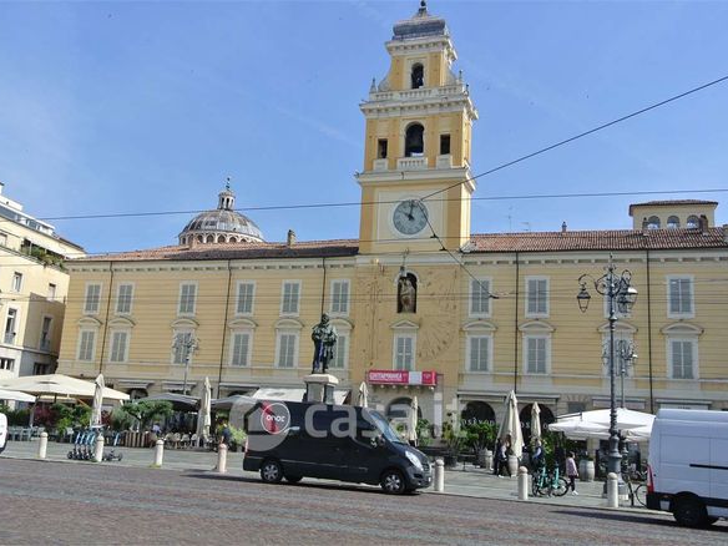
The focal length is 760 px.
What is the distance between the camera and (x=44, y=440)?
23132 millimetres

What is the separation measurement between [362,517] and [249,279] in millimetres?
30588

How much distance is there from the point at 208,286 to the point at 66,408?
10797 millimetres

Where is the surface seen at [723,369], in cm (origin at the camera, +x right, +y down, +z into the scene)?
(1583, 425, 3389)

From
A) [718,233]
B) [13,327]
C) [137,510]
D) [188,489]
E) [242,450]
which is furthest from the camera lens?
[13,327]

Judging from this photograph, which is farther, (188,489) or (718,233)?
(718,233)

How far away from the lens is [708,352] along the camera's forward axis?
1351 inches

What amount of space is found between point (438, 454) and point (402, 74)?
21.6 m

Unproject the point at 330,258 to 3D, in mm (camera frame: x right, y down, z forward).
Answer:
(-1762, -764, 40566)

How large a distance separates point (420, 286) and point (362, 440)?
69.8 feet

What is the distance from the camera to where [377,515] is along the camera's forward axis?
12554 mm

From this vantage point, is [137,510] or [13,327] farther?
[13,327]

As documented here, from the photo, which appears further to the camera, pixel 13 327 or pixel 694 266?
pixel 13 327

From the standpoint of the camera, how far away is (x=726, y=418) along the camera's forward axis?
50.3 ft

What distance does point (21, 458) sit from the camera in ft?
75.6

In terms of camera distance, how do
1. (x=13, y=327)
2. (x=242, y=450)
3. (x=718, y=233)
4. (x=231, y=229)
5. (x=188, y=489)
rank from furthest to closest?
(x=231, y=229) > (x=13, y=327) > (x=718, y=233) > (x=242, y=450) > (x=188, y=489)

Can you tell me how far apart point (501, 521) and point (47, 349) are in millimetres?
40561

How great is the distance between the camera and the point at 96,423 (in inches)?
1165

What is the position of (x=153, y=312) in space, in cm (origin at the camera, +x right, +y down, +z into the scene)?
(-1188, 222, 4286)

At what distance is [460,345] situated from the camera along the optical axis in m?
37.4

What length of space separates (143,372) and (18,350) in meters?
8.53

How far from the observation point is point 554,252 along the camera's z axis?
36914 mm

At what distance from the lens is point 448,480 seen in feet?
75.9
